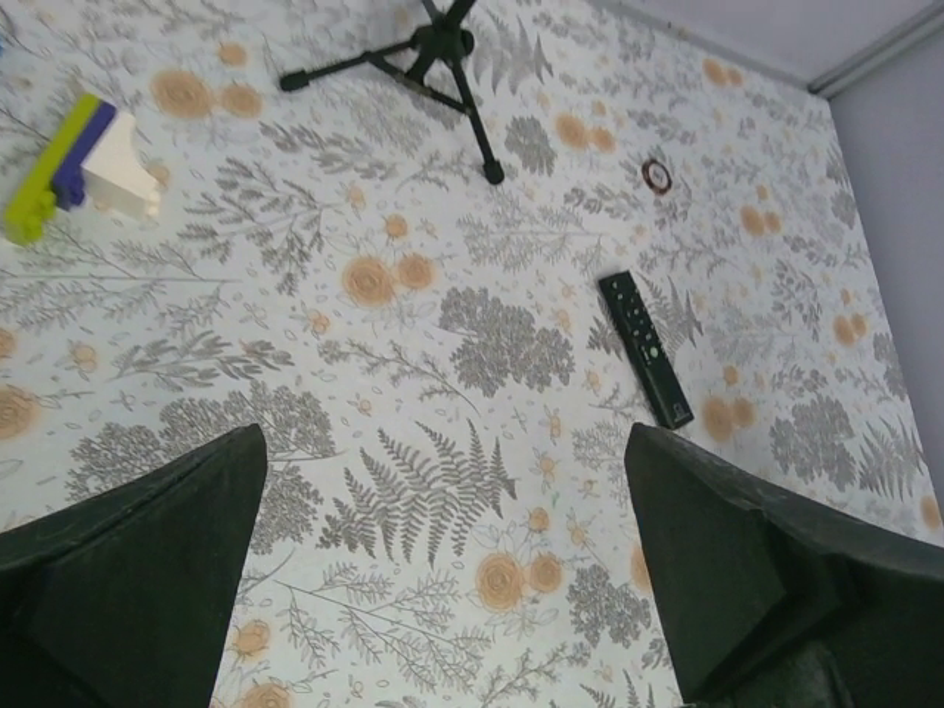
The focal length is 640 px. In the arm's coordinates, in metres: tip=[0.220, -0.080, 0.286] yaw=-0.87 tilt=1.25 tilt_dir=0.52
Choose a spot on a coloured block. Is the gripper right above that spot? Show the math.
Coloured block: pixel (30, 207)
Where the gripper would land: (233, 521)
Offset right in the image ≈ -0.133 m
Offset up in the image ≈ 0.160 m
Image right, in the arm's axes = (cos(yaw), sin(yaw)) = (cos(-0.87), sin(-0.87)) = (0.645, -0.764)
Image up, in the arm's axes = (-sin(yaw), cos(yaw)) = (0.764, 0.645)
Move = offset right × image right + offset up × image up = -0.133 × (0.645, -0.764) + 0.160 × (0.764, 0.645) = (0.036, 0.205) m
Goal = tip + move = (0.220, -0.080) + (0.036, 0.205) = (0.256, 0.125) m
Distance to move = √(0.036² + 0.205²) = 0.208 m
Lined up (within 0.02 m)? 0.208 ≥ 0.02, so no
